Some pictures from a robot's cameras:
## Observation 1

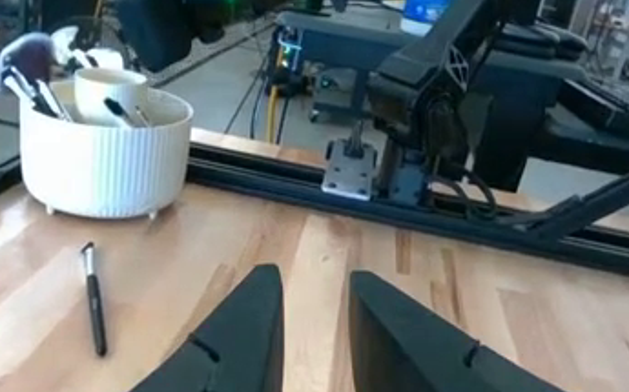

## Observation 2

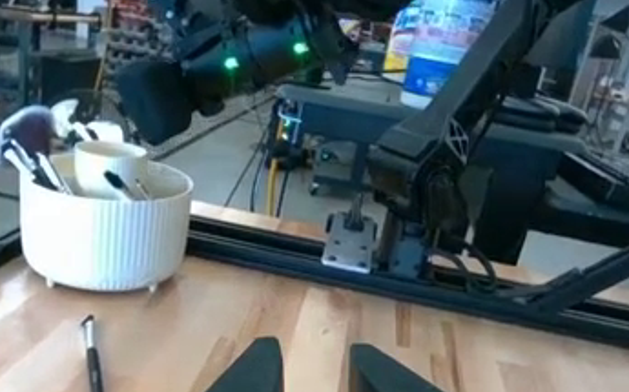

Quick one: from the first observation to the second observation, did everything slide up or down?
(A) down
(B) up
A
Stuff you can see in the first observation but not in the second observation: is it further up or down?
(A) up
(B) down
B
